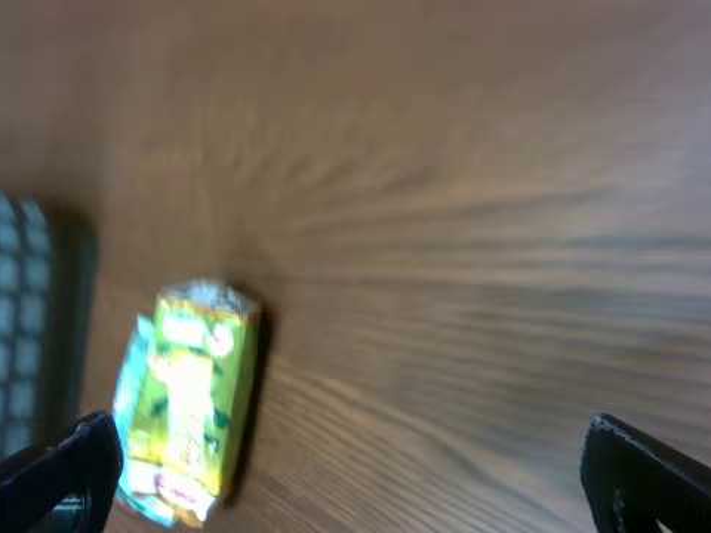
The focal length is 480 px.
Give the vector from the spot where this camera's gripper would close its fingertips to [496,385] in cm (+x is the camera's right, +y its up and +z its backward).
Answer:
(6.3, -1.8, -11.6)

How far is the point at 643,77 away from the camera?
7.20 inches

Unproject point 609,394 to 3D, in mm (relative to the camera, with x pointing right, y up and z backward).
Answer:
(98, -49, -186)

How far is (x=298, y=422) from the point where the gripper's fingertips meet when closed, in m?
0.194

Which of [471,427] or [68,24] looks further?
[68,24]

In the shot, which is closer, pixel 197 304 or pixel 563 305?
pixel 563 305

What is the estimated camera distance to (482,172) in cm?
21.9

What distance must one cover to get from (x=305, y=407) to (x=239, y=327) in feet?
0.196

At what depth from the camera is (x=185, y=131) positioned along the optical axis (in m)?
0.355

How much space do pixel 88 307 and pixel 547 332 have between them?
395 mm

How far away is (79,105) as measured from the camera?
463mm

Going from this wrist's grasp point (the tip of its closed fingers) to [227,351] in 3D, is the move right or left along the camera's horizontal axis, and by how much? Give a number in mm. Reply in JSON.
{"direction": "left", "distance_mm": 69}

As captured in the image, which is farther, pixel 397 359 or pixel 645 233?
pixel 397 359

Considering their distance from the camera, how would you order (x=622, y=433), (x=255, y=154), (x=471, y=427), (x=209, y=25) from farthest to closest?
1. (x=209, y=25)
2. (x=255, y=154)
3. (x=471, y=427)
4. (x=622, y=433)

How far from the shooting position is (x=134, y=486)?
294mm

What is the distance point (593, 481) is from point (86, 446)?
9.4 centimetres

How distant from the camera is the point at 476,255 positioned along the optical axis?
8.63 inches

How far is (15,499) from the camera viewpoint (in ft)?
0.218

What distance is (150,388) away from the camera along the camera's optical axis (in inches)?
10.93

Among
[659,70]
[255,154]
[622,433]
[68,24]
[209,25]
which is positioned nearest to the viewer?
[622,433]

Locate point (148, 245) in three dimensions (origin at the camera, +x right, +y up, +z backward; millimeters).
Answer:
(-164, 17, -379)

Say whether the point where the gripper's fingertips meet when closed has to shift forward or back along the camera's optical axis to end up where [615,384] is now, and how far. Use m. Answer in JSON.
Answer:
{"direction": "forward", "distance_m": 0.089}

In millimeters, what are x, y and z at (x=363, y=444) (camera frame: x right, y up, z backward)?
(4, -93, -251)

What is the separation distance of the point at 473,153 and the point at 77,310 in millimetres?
374

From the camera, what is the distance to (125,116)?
410 millimetres

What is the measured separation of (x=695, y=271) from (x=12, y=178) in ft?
2.173
